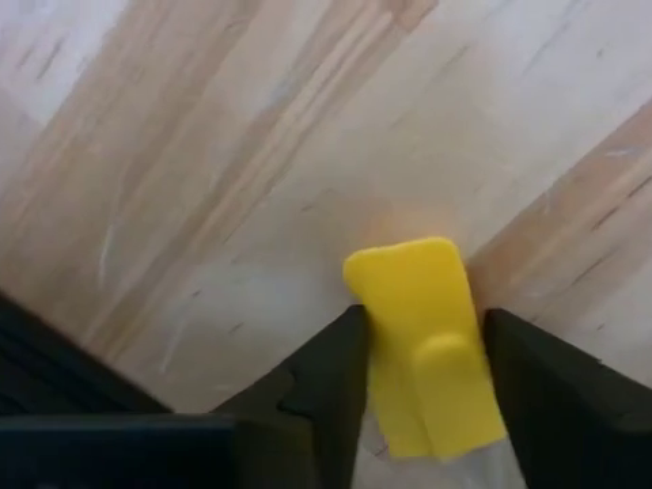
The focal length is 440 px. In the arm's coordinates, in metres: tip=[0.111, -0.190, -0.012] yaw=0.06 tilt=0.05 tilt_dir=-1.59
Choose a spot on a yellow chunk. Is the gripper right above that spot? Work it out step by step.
Yellow chunk: at (412, 319)
Going straight down, the gripper lands at: (428, 325)
Offset right in the picture ≈ -0.005 m
Offset up in the picture ≈ 0.008 m
Picture right, in the arm's axes = (cos(yaw), sin(yaw)) = (cos(0.06), sin(0.06)) = (0.998, 0.060)
Picture up, in the arm's axes = (-sin(yaw), cos(yaw)) = (-0.060, 0.998)
Move = offset right × picture right + offset up × picture up = -0.005 × (0.998, 0.060) + 0.008 × (-0.060, 0.998) = (-0.005, 0.008) m
New position = tip + move = (0.111, -0.190) + (-0.005, 0.008) = (0.106, -0.182) m
Distance to move = √((-0.005)² + 0.008²) = 0.009 m
Lined up (within 0.02 m)? 0.009 < 0.02, so yes
